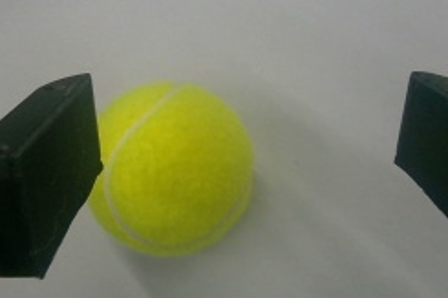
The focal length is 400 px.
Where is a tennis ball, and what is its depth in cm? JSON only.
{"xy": [172, 167], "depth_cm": 12.6}
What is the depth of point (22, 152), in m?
0.07
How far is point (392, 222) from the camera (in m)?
0.16
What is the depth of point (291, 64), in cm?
20.8
